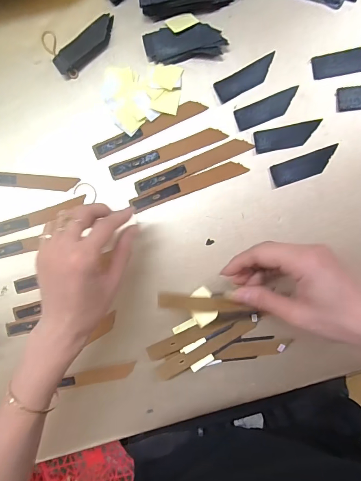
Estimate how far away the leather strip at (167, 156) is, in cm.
35.2
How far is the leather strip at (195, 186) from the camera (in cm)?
35.0
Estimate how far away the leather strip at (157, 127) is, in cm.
35.5
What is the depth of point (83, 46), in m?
0.35
